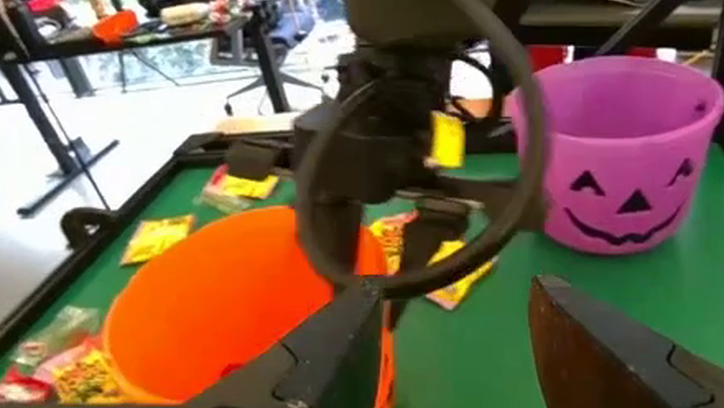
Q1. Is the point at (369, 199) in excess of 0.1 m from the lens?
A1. Yes.

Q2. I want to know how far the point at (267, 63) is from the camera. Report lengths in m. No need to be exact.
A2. Somewhere near 2.34 m.

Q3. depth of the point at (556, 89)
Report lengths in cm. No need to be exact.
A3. Approximately 52 cm.

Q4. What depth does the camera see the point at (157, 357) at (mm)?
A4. 348 mm, roughly.

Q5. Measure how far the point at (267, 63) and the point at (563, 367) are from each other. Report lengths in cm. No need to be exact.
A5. Somewhere around 239 cm.

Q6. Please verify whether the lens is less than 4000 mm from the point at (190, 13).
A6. Yes.

